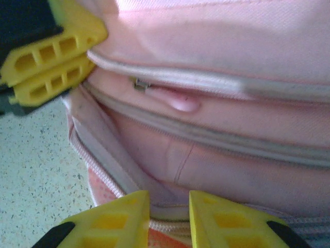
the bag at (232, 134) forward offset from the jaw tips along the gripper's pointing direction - 3.9 cm
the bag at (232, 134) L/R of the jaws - Right
